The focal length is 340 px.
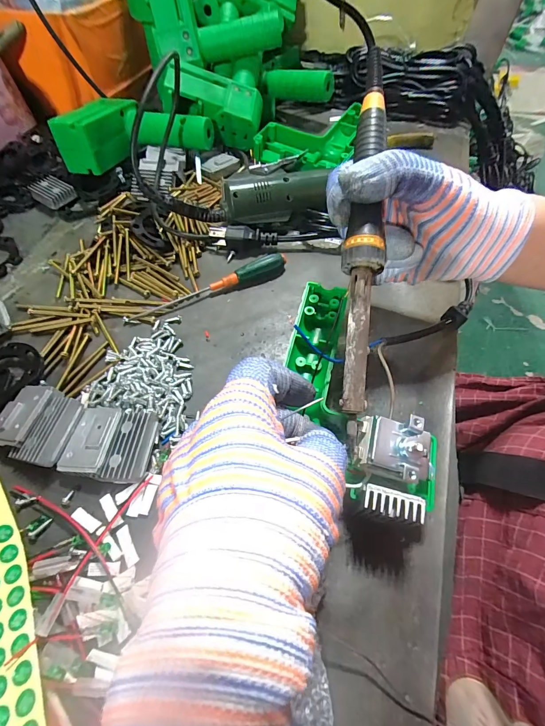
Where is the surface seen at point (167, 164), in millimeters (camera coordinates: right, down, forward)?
(-120, -226, 390)

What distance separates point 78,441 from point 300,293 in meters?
0.214

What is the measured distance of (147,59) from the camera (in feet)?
1.693

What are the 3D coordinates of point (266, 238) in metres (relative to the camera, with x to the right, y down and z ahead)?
(-0.005, -0.123, 0.341)

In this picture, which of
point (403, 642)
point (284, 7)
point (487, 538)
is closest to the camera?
point (403, 642)

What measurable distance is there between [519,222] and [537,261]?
4.0cm

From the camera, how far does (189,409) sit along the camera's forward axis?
0.841 ft

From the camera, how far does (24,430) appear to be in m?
0.230

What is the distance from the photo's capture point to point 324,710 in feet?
0.548

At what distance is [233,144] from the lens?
0.454 m

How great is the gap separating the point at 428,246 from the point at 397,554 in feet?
0.648

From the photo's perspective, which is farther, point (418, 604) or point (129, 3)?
point (129, 3)

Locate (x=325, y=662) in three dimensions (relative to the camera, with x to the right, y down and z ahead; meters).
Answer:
(0.028, 0.157, 0.179)

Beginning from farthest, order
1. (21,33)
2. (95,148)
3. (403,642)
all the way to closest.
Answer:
(21,33), (95,148), (403,642)

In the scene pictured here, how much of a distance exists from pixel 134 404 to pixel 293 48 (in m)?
0.595

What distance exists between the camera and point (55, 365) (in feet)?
0.903

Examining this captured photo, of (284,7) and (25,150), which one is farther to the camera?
(284,7)

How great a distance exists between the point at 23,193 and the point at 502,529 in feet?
1.979

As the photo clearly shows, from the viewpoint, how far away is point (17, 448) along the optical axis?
22.5cm

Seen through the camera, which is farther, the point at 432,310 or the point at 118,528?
the point at 432,310

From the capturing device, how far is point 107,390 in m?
0.258

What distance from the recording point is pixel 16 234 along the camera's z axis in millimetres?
374

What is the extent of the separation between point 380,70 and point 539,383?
475mm
